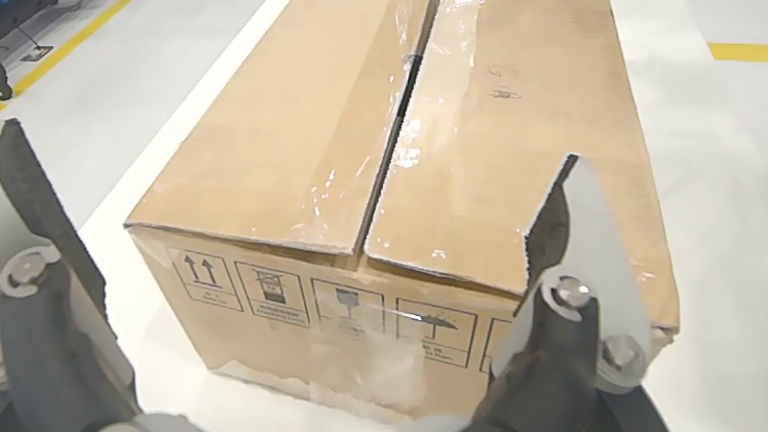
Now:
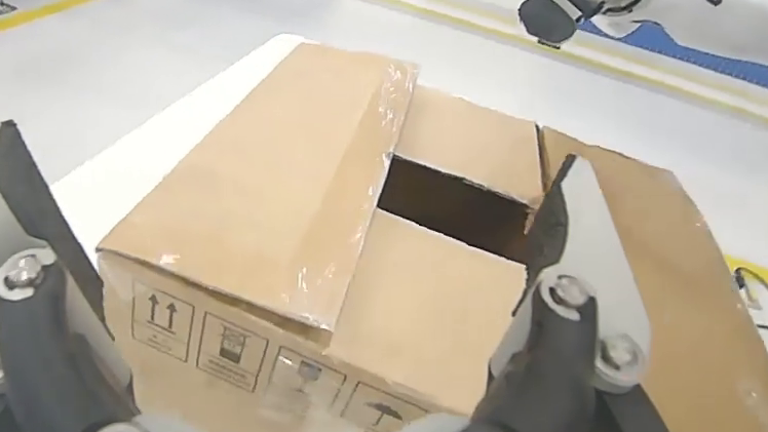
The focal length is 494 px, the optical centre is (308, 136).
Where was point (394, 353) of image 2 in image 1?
[436, 253]
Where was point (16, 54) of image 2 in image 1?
[67, 88]
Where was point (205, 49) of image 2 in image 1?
[233, 21]
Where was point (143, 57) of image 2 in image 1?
[178, 50]
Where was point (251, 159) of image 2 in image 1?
[252, 104]
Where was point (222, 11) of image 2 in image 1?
out of view
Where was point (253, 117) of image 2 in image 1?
[247, 63]
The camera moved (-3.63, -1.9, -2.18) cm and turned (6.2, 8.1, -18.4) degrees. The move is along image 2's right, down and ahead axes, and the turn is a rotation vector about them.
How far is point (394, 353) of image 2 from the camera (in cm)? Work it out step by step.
In image 1: (436, 253)
Lens distortion: small
Without the rotation = (436, 253) rotated by (-6.2, -8.1, 18.4) degrees = (316, 332)
Disparity in x = 316 - 394 = -78 px
Pixels from centre = 316 - 308 = 8 px
Depth = (focal length * move right - pixels from centre * move ahead) / disparity = (494 * (-3.63) - 8 * (-2.18)) / (-78) = (-1793.22 - (-17.44)) / (-78) = -1775.78 / (-78) = 22.8 cm
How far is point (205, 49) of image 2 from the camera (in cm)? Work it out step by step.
In image 1: (233, 21)
Lens distortion: small
Without the rotation = (233, 21) rotated by (-6.2, -8.1, 18.4) degrees = (196, 44)
Disparity in x = 196 - 205 = -9 px, too small to triangulate
Depth: about 215.3 cm
